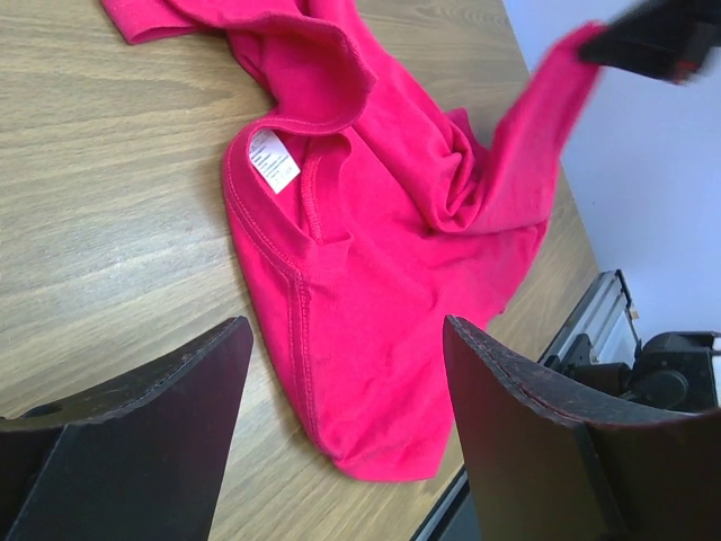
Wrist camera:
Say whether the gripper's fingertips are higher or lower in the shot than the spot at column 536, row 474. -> Higher
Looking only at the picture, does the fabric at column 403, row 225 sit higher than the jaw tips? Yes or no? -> Yes
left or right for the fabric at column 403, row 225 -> right
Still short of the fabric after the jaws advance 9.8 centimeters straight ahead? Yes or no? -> Yes
